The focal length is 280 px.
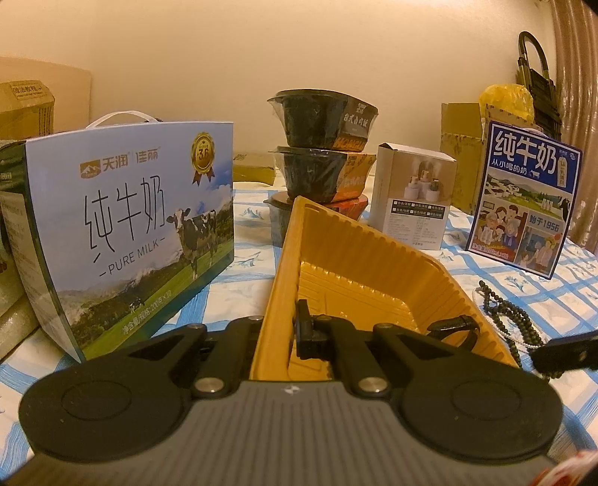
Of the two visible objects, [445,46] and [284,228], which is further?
[445,46]

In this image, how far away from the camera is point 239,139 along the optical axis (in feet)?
3.793

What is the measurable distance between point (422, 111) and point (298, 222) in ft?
4.233

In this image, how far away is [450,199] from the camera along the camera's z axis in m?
0.458

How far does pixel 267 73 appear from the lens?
1.055 meters

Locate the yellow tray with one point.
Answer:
(284,262)

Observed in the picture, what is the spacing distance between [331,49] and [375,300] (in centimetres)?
116.1

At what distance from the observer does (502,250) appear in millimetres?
453

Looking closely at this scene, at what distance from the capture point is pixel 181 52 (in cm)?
96.3

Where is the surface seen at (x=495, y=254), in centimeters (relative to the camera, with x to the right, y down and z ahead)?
(42.8, 3.8, 46.4)

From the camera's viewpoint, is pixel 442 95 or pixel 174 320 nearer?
pixel 174 320

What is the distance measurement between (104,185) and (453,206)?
103.6 cm

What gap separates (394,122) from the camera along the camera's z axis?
1.185m

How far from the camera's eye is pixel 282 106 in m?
0.393

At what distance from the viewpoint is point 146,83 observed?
39.21 inches

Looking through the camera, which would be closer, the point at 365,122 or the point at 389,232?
the point at 365,122

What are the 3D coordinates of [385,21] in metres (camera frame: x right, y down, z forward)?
(0.454, -1.027, 0.975)

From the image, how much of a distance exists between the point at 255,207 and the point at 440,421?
620 mm
